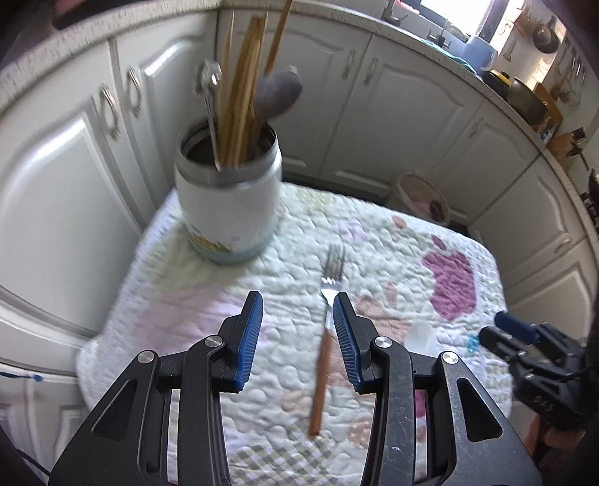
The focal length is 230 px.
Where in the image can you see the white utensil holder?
[228, 202]

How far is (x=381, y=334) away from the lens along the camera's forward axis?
23.6cm

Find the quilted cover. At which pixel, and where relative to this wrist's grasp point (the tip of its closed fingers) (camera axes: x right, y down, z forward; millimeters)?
[374,239], offset (106, -41, 167)

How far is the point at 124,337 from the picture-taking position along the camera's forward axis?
0.573 feet

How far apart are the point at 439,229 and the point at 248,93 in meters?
0.347

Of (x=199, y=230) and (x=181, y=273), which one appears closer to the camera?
(x=199, y=230)

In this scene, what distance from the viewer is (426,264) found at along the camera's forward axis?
0.298 m

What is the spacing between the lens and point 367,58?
19.62 inches

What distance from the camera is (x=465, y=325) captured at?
0.850 ft

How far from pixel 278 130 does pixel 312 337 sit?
0.773 metres

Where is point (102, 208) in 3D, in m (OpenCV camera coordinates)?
(-0.345, -0.064, 0.302)

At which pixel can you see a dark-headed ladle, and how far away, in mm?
(279, 92), 154 mm

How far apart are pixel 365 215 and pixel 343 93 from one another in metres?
0.554

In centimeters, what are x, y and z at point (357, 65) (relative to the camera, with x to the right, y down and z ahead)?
(18.7, -54.4, 52.7)

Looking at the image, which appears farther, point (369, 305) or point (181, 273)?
point (369, 305)

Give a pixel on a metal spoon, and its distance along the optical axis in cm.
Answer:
(208, 80), 15.4 cm

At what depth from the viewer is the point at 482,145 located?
0.642 metres

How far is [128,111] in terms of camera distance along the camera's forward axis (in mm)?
288

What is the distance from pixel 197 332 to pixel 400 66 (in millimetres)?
811

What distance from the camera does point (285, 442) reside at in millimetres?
161

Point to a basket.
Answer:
[421, 196]

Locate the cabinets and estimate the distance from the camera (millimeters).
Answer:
[404, 112], 638 millimeters
